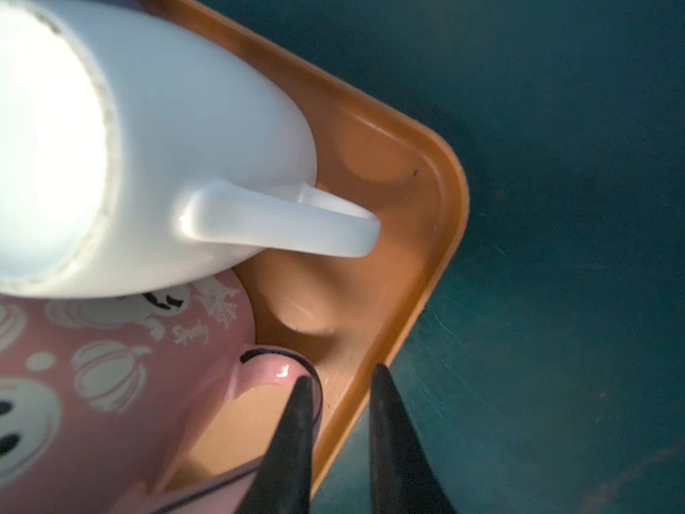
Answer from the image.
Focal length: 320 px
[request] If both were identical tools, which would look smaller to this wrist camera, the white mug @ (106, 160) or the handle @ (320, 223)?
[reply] The handle
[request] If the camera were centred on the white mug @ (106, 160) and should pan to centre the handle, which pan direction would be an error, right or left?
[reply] Left
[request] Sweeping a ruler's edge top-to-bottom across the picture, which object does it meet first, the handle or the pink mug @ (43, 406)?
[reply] The handle
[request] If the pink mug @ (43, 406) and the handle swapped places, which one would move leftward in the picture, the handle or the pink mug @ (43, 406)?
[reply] The handle
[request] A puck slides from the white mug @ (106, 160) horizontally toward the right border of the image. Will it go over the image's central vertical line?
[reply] Yes
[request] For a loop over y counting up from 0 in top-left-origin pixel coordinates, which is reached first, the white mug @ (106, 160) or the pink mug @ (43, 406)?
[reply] The white mug
